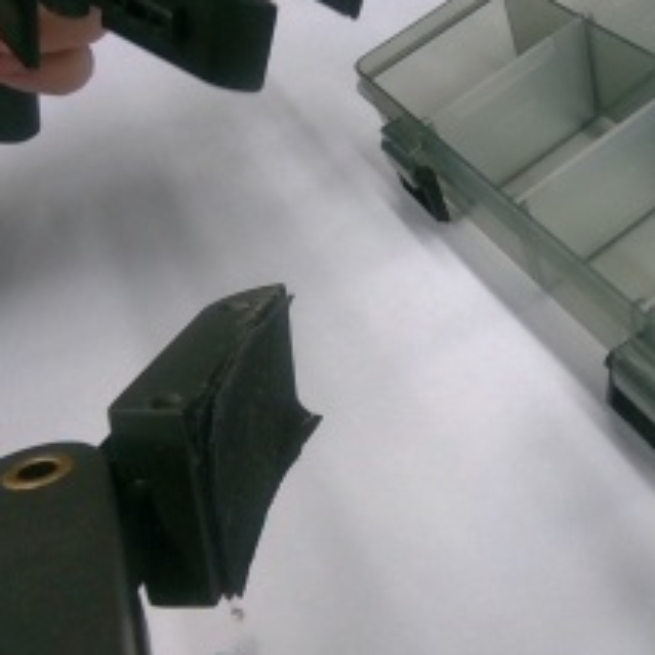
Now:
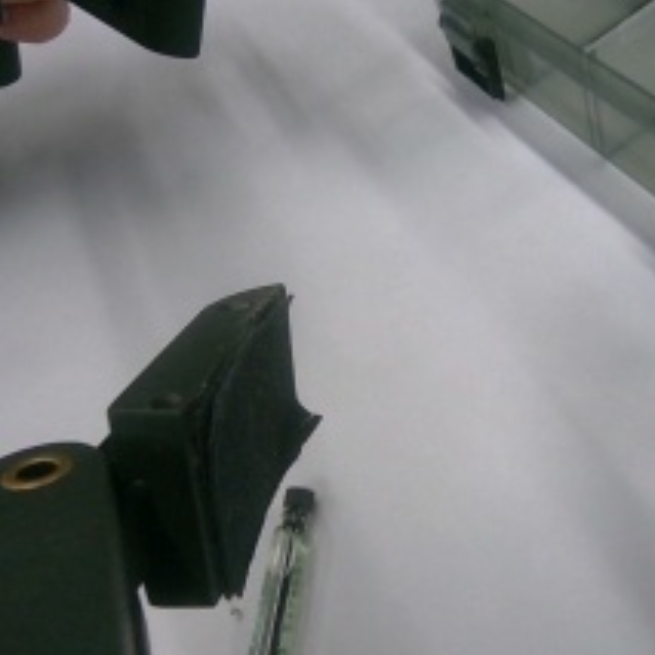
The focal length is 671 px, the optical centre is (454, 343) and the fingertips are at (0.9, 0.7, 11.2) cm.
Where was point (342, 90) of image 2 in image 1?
[296, 199]
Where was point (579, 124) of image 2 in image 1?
[519, 256]
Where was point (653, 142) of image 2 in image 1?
[585, 298]
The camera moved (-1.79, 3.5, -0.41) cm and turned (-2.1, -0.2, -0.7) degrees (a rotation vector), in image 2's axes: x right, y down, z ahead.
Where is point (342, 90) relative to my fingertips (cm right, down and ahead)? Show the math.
Same point in image 1: (296, 199)
Lens distortion: small
With the camera's turn undone = (296, 199) rotated by (2.1, 0.2, 0.7) degrees = (299, 171)
Disparity in y = 171 - 90 = 81 px
Pixels from centre = 171 - 343 = -172 px
Depth = (focal length * move down - pixels from centre * move ahead) / disparity = (671 * 3.5 - (-172) * (-0.41)) / 81 = (2348.5 - 70.52) / 81 = 2277.98 / 81 = 28.1 cm
Right of the camera = (x - centre x) * depth / focal length = (342 - 454) * 28.1 / 671 = -4.7 cm
Down from the camera = (y - centre y) * depth / focal length = (90 - 343) * 28.1 / 671 = -10.6 cm
Offset = (right, down, depth) - fingertips = (-4.7, -10.6, 28.1) - (0.9, 0.7, 11.2) = (-5.6, -11.3, 16.9) cm
Between the fingers? no
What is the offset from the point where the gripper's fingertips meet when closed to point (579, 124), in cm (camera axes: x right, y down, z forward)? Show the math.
Same point in image 1: (519, 256)
Lens distortion: small
With the camera's turn undone = (519, 256) rotated by (2.1, 0.2, 0.7) degrees = (523, 232)
Disparity in y = 232 - 124 = 108 px
Pixels from centre = 232 - 343 = -111 px
Depth = (focal length * move down - pixels from centre * move ahead) / disparity = (671 * 3.5 - (-111) * (-0.41)) / 108 = (2348.5 - 45.51) / 108 = 2302.99 / 108 = 21.3 cm
Right of the camera = (x - centre x) * depth / focal length = (579 - 454) * 21.3 / 671 = 4.0 cm
Down from the camera = (y - centre y) * depth / focal length = (124 - 343) * 21.3 / 671 = -7.0 cm
Offset = (right, down, depth) - fingertips = (4.0, -7.0, 21.3) - (0.9, 0.7, 11.2) = (3.1, -7.7, 10.1) cm
Between the fingers? no
